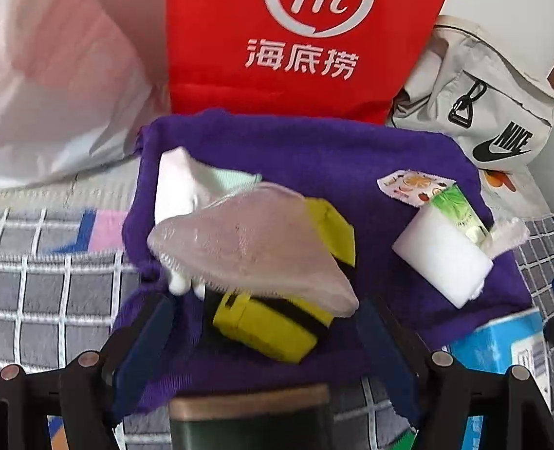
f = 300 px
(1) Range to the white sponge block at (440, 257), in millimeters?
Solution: about 212 millimeters
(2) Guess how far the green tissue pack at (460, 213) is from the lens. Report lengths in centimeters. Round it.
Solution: about 26 centimeters
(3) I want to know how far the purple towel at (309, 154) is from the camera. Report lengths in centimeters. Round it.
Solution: about 28 centimeters
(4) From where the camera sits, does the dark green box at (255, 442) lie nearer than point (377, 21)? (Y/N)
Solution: Y
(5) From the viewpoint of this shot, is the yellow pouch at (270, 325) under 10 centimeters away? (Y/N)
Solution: N
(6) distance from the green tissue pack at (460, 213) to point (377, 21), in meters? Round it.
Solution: about 0.19 meters
